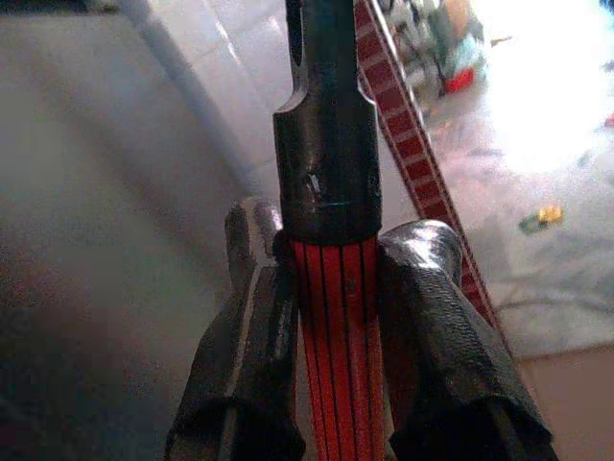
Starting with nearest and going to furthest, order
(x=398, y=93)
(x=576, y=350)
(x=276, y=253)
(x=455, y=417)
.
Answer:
(x=455, y=417)
(x=276, y=253)
(x=398, y=93)
(x=576, y=350)

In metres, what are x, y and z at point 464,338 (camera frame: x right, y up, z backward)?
(0.025, -0.017, -0.062)

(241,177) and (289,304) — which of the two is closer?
(289,304)

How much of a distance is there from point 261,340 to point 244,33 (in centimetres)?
72.8

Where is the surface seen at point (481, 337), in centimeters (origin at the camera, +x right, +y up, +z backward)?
(2.8, -1.7, -6.3)

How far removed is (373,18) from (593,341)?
0.836 m

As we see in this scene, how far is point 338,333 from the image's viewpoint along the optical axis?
0.093 metres

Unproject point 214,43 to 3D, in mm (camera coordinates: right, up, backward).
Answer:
(-172, 335, -708)

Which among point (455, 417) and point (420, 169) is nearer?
point (455, 417)

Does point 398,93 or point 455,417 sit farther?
point 398,93

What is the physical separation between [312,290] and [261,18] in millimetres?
691

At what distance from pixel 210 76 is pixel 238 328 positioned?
0.761 m

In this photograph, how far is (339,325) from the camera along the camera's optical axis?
9.2 centimetres

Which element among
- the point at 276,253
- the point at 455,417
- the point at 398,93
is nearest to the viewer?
the point at 455,417

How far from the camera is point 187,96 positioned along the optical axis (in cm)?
71.4

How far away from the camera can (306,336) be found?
101 mm

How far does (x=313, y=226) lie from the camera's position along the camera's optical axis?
0.082 m

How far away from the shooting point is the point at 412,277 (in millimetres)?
77

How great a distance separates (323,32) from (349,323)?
62mm

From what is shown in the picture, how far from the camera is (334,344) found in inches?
3.76

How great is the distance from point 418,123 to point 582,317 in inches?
25.79

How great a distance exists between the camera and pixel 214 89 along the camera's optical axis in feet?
2.466

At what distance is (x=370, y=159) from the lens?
8.0 centimetres
